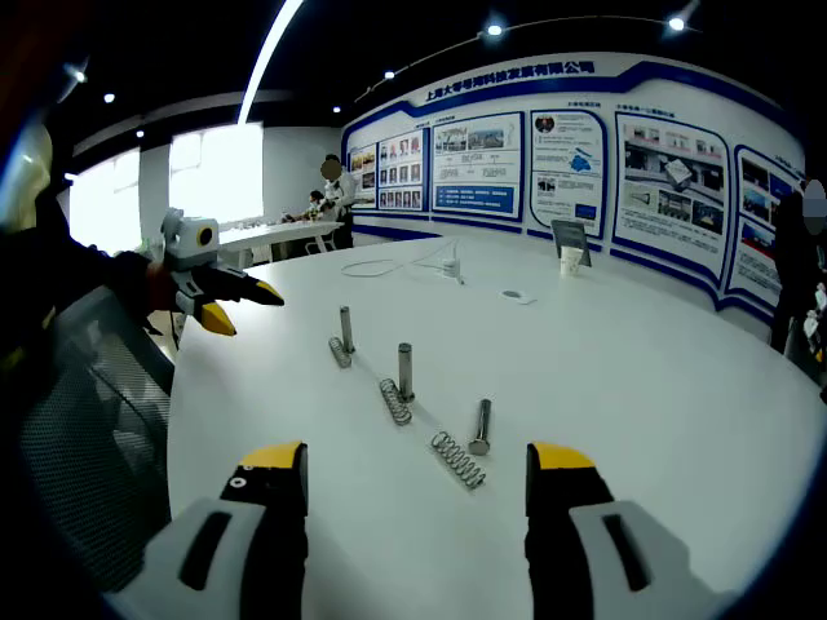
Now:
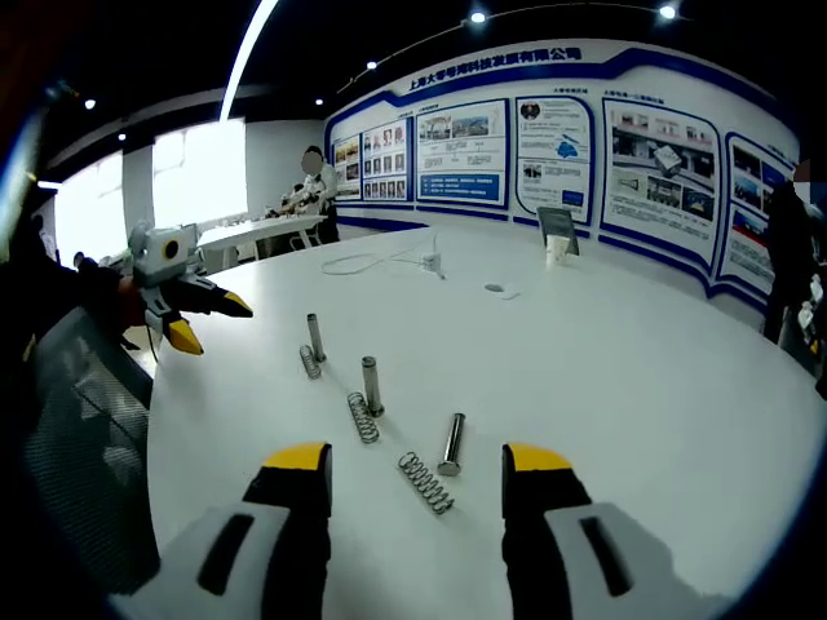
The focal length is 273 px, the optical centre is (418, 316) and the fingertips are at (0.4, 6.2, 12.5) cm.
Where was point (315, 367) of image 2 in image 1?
[346, 357]
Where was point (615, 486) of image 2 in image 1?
[628, 478]
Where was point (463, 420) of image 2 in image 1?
[490, 406]
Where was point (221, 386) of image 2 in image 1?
[248, 373]
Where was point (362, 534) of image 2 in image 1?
[392, 510]
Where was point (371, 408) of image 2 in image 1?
[403, 394]
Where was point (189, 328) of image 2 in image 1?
[222, 310]
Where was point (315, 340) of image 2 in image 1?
[346, 332]
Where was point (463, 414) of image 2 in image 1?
[490, 400]
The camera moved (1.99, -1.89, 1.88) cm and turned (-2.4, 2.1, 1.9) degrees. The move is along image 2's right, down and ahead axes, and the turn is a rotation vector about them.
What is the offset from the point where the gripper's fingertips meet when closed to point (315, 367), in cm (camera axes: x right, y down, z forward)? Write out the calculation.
Match in image 1: (346, 357)
Lens distortion: too large to triangulate
Estimated depth ≈ 28.4 cm
Right of the camera ≈ -11.3 cm
Down from the camera ≈ 5.6 cm
From the fingertips = (right, down, depth) − fingertips = (-11.3, 5.6, 28.4) − (0.4, 6.2, 12.5) = (-11.7, -0.6, 15.9) cm
Between the fingers? no
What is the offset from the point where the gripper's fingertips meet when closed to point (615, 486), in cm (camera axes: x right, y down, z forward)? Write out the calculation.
Match in image 1: (628, 478)
Lens distortion: too large to triangulate
Estimated depth ≈ 14.2 cm
Right of the camera ≈ 15.7 cm
Down from the camera ≈ 13.5 cm
From the fingertips = (right, down, depth) − fingertips = (15.7, 13.5, 14.2) − (0.4, 6.2, 12.5) = (15.3, 7.3, 1.7) cm
Between the fingers? no
